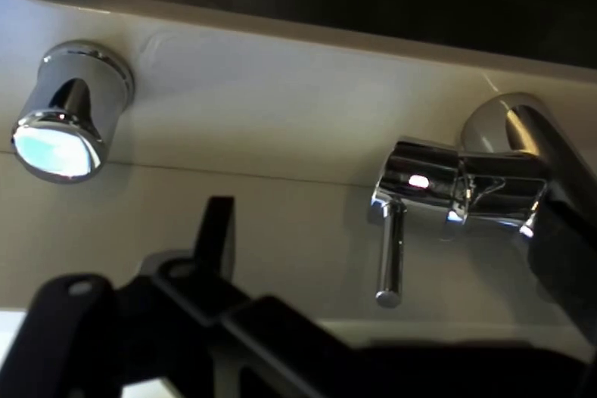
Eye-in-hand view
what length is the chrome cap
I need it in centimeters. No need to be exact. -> ~7 centimeters
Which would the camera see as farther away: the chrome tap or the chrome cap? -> the chrome tap
